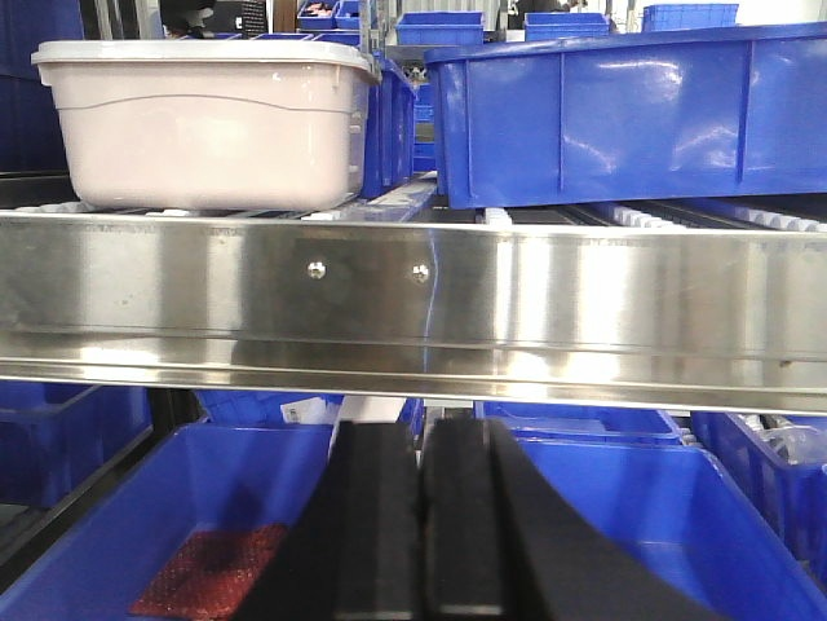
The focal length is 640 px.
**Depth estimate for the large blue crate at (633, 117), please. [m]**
0.670 m

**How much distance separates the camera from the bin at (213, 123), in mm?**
592 mm

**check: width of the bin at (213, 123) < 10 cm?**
no

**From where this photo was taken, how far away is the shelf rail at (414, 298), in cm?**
35.4 cm

